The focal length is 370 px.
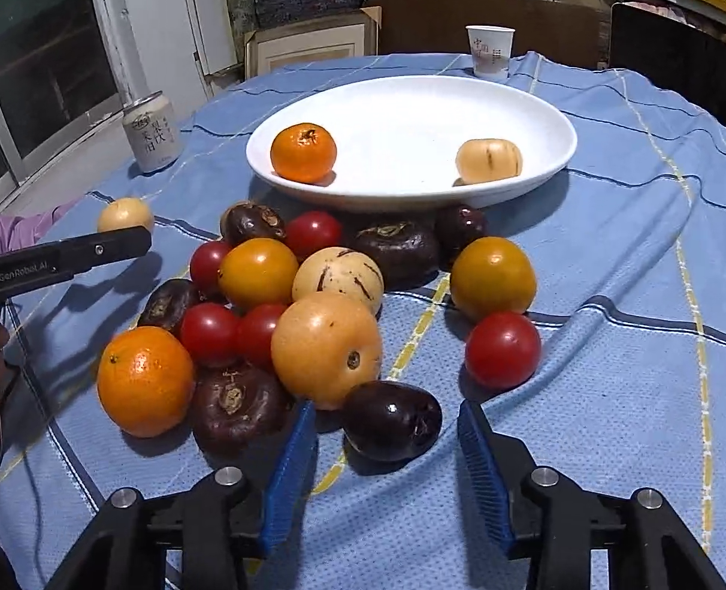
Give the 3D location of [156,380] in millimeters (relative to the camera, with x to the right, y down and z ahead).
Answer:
(-80, 31, 123)

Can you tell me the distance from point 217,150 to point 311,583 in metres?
0.40

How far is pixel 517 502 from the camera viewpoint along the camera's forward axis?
0.211 ft

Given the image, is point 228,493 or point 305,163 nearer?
point 228,493

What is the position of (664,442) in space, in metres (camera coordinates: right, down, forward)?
(0.119, 0.058, 0.102)

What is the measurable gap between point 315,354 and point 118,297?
18.5 cm

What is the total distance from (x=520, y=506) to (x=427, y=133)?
301 millimetres

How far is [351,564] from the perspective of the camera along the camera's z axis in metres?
0.10

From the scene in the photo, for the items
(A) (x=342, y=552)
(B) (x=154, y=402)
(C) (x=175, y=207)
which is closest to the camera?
(A) (x=342, y=552)

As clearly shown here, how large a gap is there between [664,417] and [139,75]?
1676 mm

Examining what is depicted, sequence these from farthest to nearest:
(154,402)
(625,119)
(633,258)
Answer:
(625,119)
(633,258)
(154,402)

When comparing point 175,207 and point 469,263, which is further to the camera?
point 175,207

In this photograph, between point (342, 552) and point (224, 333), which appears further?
point (224, 333)

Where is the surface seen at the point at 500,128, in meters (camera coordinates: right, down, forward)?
(0.120, -0.150, 0.290)

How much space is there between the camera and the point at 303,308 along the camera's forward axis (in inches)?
5.02

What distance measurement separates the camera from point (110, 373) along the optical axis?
0.12 m

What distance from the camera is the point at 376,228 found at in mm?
192

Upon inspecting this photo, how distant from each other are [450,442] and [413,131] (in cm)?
27.3

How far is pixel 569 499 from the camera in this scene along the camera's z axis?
2.39 inches

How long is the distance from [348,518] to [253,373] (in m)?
0.07

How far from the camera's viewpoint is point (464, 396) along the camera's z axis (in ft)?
0.45

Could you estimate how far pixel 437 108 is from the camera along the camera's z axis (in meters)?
0.34

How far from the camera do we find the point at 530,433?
4.70 inches
